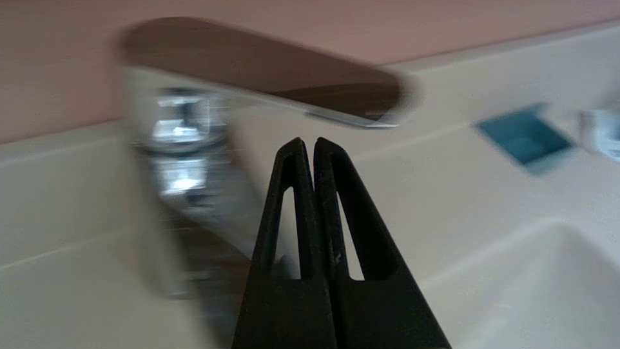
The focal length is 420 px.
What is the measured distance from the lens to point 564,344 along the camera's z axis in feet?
1.130

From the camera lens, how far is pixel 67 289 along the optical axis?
0.839 ft

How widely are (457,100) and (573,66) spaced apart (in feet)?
0.543

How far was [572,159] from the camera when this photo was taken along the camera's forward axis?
1.643 feet

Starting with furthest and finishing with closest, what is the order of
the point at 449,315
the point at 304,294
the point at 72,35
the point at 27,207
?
the point at 449,315 → the point at 27,207 → the point at 72,35 → the point at 304,294

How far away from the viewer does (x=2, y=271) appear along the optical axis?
0.843 ft

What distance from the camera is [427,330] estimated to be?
0.073m

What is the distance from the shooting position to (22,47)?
0.199 metres

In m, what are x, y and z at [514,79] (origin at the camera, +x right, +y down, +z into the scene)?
(0.198, -0.093, 0.424)

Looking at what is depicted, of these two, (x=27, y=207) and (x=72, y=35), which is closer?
(x=72, y=35)

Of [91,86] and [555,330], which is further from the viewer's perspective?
[555,330]

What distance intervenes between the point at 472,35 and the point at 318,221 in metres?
0.339

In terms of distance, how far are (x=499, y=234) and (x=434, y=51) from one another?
0.159 meters

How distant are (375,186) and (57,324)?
250 millimetres

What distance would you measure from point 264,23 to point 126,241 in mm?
178

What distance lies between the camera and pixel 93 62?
22.4 centimetres

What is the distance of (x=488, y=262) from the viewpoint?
1.046 ft

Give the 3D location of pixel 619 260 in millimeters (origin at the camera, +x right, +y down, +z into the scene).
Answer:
(231, 65, 334)

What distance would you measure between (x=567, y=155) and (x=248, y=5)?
1.255 ft

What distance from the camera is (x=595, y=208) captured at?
446 millimetres

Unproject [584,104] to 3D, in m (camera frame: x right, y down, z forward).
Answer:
(0.333, -0.086, 0.537)

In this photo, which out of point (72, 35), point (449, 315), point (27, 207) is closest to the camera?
point (72, 35)

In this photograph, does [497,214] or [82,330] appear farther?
[497,214]
